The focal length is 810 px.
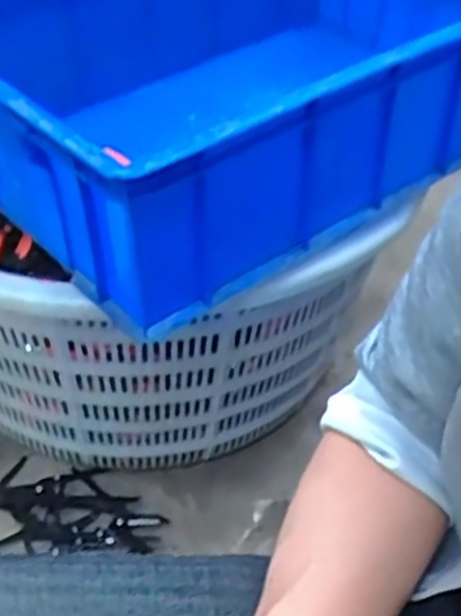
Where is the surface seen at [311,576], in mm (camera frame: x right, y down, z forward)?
(35, 116, 345)

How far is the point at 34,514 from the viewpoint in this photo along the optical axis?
836 millimetres

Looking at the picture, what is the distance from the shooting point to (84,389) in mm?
759

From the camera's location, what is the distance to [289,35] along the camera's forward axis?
35.74 inches

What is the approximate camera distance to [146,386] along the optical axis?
75.7 cm

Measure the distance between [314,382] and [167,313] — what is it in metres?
0.375

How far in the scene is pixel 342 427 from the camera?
16.00 inches

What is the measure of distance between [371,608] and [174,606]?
0.096 m

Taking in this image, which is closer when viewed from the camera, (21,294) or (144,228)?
(144,228)

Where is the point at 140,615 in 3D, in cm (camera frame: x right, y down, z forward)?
(-4.2, 14.4, 37.5)

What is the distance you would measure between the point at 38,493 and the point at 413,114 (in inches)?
21.03

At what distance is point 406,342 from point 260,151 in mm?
234

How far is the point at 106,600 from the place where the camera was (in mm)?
374

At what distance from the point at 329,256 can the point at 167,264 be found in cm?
17.6

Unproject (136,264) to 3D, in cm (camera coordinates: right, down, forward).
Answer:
(-6.3, -2.9, 55.2)

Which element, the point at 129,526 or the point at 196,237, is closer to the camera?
the point at 196,237

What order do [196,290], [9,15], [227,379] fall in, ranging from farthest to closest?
[227,379], [9,15], [196,290]

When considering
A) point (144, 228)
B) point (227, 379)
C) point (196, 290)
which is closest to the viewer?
point (144, 228)

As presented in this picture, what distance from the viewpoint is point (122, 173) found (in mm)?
487

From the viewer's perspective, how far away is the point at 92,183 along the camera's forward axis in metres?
0.521

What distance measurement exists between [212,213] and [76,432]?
0.357m

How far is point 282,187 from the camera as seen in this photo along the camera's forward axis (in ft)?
1.963
